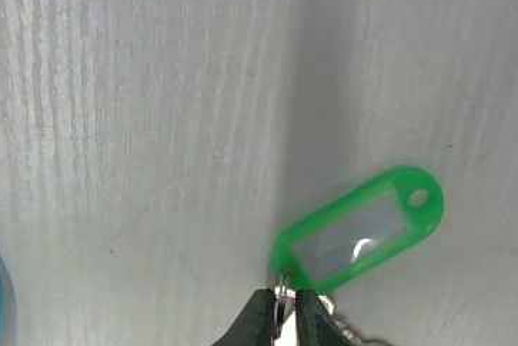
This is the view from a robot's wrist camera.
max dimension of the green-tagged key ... 1.9 in
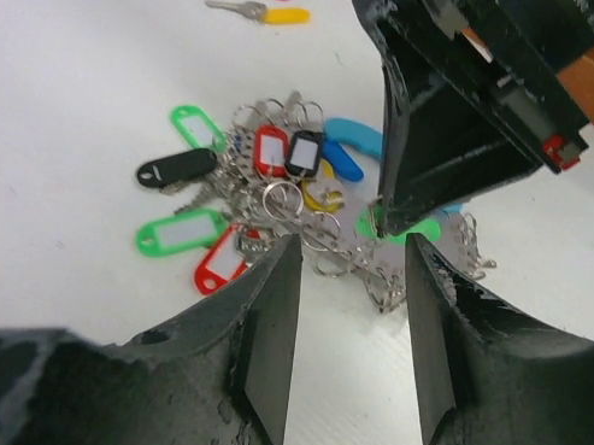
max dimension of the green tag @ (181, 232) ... 1.9 in
